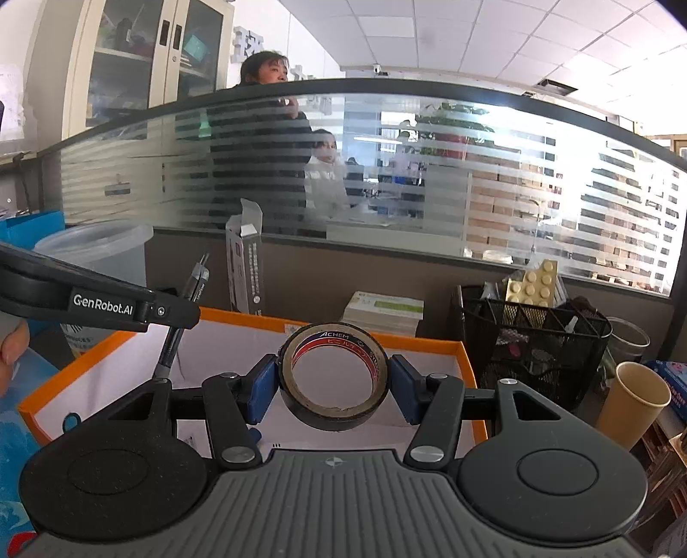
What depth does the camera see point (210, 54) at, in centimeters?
about 107.1 cm

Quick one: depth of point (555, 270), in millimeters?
about 331 mm

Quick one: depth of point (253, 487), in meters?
about 0.047 m

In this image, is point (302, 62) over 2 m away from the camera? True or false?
true

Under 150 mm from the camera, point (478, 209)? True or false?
false

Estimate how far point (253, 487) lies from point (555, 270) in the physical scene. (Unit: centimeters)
about 41.4 cm

